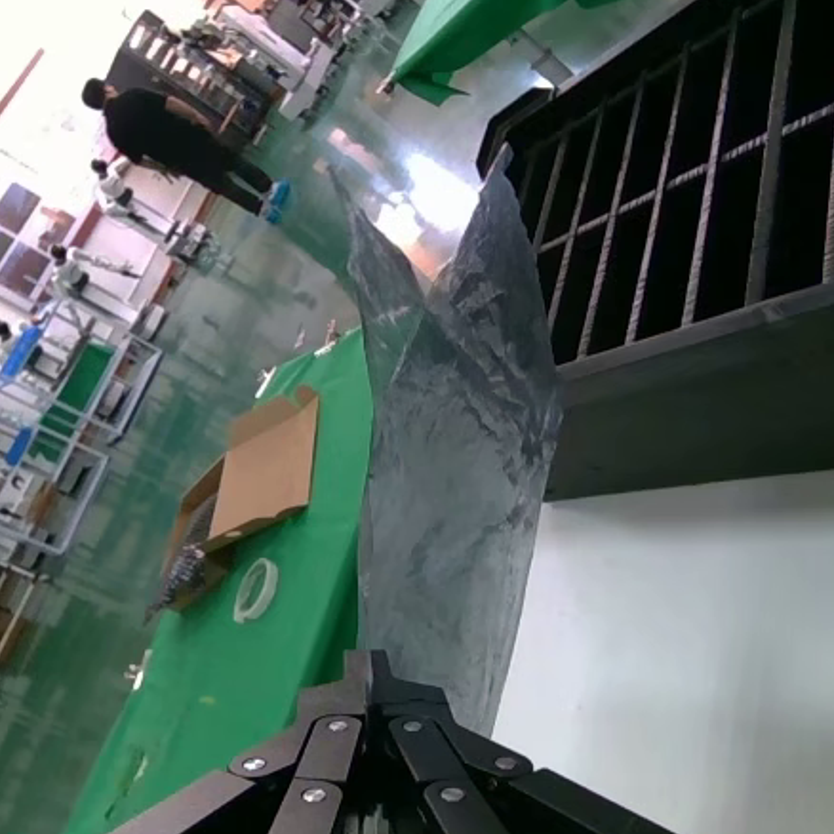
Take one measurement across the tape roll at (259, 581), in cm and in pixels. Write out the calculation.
Real span ≈ 9.6 cm
Edges: (240, 624), (271, 563)
Span in pixels = √((271 - 240)² + (624 - 563)²) = 68 px
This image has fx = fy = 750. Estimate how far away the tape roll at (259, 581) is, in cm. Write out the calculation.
Depth = focal length · real span / span in pixels = 750 · 9.6 / 68 = 105.9 cm
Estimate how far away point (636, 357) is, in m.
0.405
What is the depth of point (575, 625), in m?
0.543
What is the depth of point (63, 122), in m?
7.528
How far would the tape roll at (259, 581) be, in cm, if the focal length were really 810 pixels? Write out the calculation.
Depth = focal length · real span / span in pixels = 810 · 9.6 / 68 = 114.4 cm
